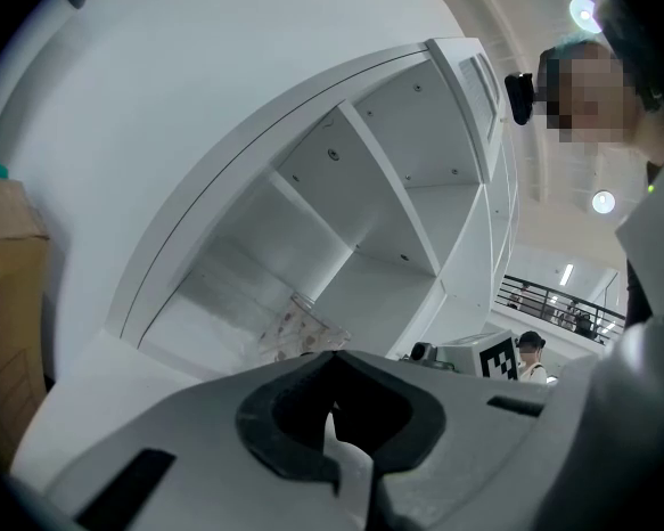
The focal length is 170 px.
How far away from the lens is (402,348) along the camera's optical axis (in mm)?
765

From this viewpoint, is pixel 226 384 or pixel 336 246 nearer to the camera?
pixel 226 384

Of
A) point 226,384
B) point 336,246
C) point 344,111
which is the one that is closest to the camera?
point 226,384

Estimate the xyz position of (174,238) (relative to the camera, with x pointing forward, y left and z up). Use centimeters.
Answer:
(8.4, 9.8, 1.7)

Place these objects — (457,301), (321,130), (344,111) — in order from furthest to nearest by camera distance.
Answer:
(457,301)
(321,130)
(344,111)

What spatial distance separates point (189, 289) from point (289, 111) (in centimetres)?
24.2

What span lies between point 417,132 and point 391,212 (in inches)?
10.32

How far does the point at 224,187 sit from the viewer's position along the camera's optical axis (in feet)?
0.304

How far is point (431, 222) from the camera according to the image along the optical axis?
323mm

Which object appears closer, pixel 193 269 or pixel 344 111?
pixel 344 111

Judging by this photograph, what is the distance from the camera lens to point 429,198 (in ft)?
1.204

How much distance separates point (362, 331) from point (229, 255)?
0.964 feet

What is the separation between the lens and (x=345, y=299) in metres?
0.358

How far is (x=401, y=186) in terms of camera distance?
0.542 feet

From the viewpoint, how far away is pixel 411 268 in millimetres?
285

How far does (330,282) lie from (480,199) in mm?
428

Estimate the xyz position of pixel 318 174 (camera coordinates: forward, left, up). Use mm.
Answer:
(227, 19, 128)

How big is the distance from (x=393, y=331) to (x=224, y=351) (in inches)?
9.03

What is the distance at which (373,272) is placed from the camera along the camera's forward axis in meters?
0.351

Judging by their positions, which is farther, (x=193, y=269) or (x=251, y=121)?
(x=193, y=269)

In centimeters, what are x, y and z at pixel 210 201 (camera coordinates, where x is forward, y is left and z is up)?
(9.0, 7.6, 4.0)

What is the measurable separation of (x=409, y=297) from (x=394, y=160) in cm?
35.8

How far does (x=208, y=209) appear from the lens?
0.300 feet
